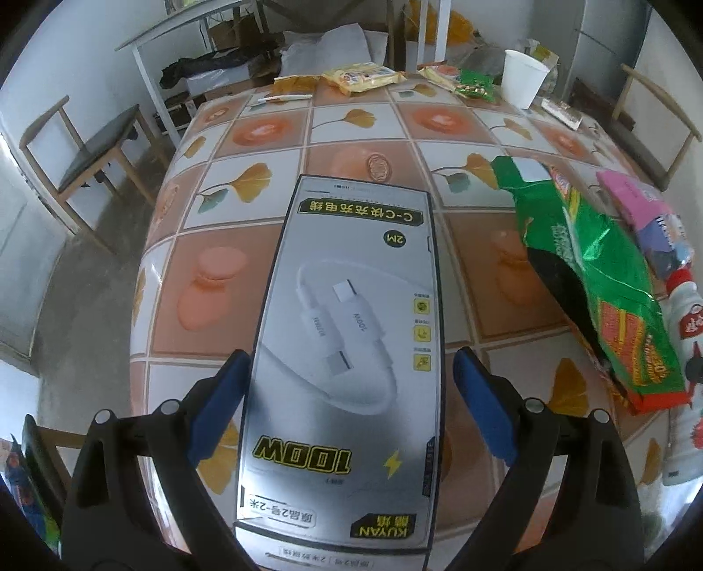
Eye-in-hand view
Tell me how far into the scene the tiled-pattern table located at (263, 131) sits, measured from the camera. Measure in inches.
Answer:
The camera is separated from the tiled-pattern table located at (263, 131) by 9.8 inches.
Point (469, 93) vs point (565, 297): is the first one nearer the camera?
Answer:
Nope.
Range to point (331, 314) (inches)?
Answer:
The estimated depth of point (331, 314) from the camera is 4.5 inches.
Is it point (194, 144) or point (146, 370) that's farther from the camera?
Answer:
Depth comparison of point (194, 144) and point (146, 370): the farther is point (194, 144).
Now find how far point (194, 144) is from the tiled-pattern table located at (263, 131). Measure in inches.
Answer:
Measured in 3D, the distance from the tiled-pattern table located at (263, 131) to point (194, 144) is 3.9 inches.
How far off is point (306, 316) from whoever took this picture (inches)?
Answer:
The camera sees point (306, 316) at a depth of 4.4 inches.
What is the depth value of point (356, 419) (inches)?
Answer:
The estimated depth of point (356, 419) from the camera is 3.6 inches.
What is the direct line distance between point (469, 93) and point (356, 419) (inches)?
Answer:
Point (469, 93) and point (356, 419) sit about 15.0 inches from each other.
